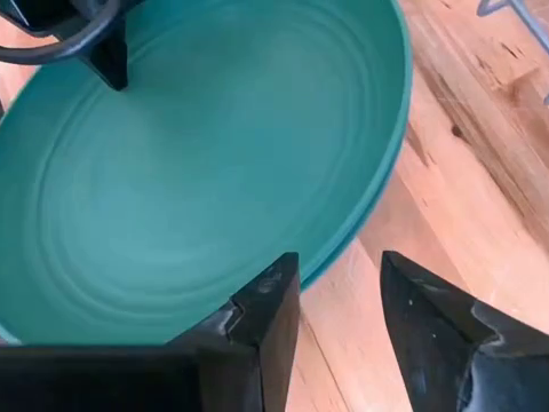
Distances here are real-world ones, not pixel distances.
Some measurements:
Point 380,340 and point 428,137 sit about 0.133 metres from each other.
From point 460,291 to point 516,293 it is 0.174 metres.
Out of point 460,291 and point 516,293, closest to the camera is point 460,291.
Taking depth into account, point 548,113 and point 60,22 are 0.301 metres apart.
